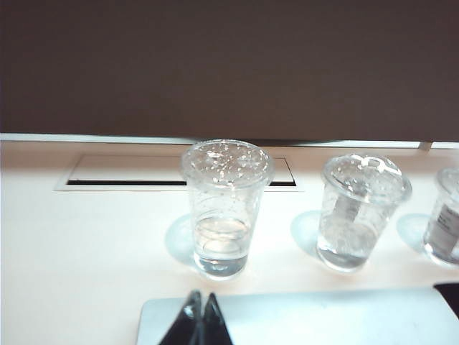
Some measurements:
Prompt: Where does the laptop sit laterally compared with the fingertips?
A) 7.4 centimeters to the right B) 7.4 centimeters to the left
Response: A)

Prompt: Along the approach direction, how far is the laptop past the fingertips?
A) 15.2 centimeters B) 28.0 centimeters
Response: A)

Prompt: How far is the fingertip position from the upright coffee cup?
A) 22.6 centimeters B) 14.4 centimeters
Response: A)

